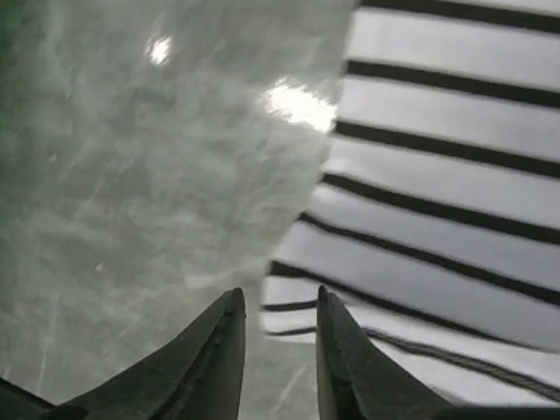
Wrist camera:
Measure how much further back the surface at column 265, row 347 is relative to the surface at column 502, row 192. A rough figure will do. 5 centimetres
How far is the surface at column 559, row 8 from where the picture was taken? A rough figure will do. 15 centimetres
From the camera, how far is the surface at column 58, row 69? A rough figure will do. 21 centimetres
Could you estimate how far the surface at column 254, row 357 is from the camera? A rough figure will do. 22 centimetres
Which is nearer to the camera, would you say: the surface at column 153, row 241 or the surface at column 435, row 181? The surface at column 435, row 181
